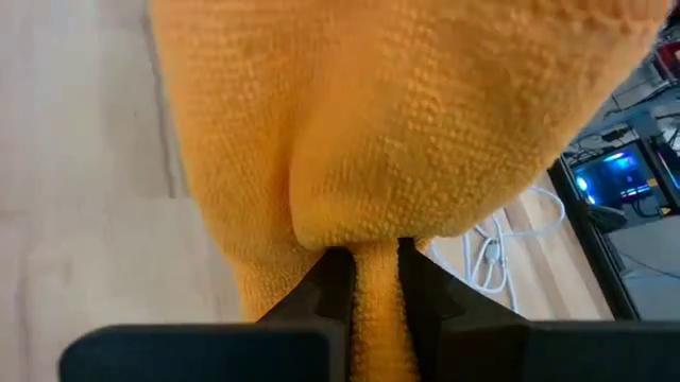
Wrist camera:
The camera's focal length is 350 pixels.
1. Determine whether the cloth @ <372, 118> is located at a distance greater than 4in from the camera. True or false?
False
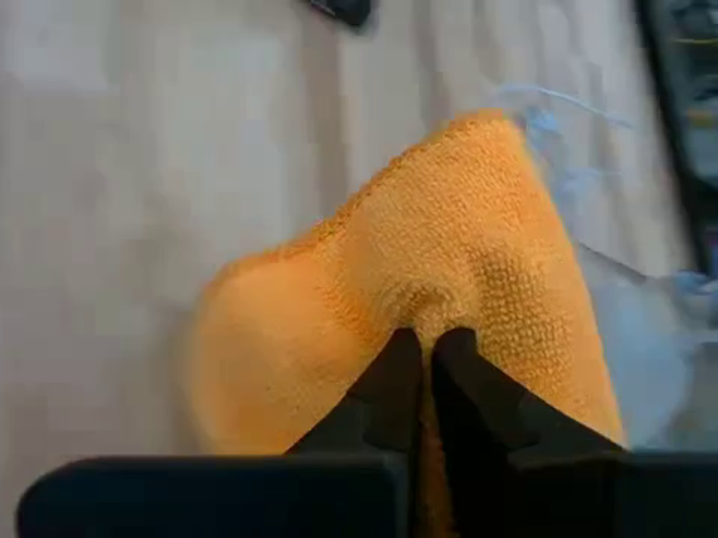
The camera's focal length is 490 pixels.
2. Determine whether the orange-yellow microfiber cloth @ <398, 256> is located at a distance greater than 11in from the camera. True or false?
False
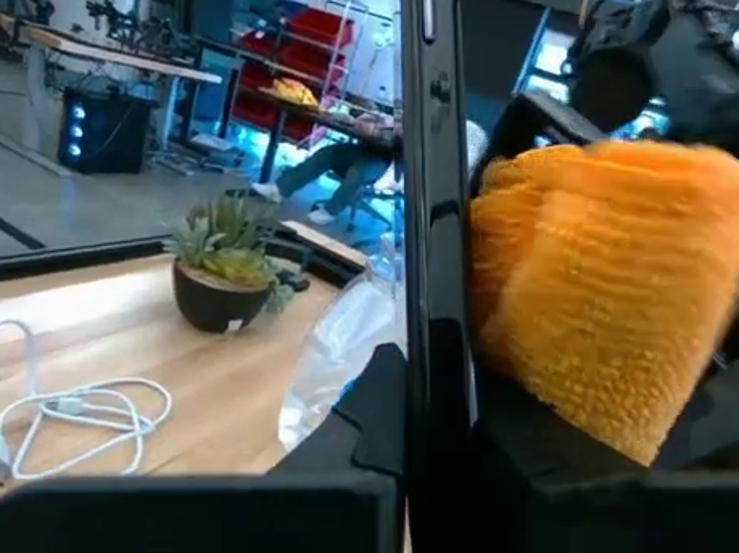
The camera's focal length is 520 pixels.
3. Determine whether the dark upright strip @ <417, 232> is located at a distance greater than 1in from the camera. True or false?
True
